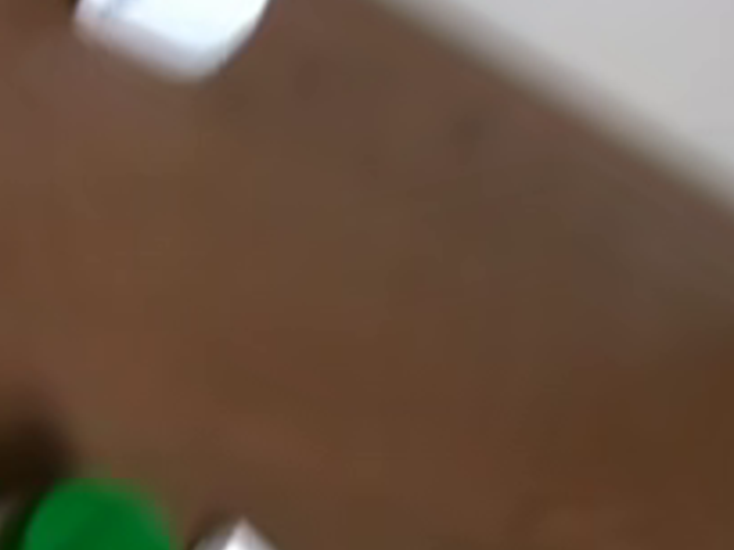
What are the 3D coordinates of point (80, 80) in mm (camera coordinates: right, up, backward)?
(-142, 97, -571)

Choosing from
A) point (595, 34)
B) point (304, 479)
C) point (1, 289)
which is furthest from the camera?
point (595, 34)

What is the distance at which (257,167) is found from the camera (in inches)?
25.22

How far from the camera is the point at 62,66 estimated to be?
1.859 ft

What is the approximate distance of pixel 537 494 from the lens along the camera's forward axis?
715 mm

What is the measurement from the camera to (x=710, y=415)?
88.5 cm

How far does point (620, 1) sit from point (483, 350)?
259 mm

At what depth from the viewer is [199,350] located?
56.7 centimetres

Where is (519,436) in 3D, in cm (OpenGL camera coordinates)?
(8.7, -9.6, -72.3)

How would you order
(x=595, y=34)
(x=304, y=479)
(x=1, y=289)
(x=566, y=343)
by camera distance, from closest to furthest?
(x=1, y=289) < (x=304, y=479) < (x=566, y=343) < (x=595, y=34)

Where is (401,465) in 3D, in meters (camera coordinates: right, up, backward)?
(0.016, -0.102, -0.640)

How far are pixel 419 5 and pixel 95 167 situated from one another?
12.56 inches

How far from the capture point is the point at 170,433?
53.7 cm

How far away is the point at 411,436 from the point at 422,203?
0.153m

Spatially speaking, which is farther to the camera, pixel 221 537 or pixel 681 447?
pixel 681 447

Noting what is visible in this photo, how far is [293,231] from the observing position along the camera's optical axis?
2.110 feet

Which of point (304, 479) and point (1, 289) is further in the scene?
point (304, 479)

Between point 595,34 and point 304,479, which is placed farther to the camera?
point 595,34

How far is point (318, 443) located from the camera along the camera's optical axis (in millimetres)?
602

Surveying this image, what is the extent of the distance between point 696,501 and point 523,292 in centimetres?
19.2

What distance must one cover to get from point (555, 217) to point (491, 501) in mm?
230

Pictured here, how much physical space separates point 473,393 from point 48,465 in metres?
0.294

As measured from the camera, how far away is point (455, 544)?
0.649 m
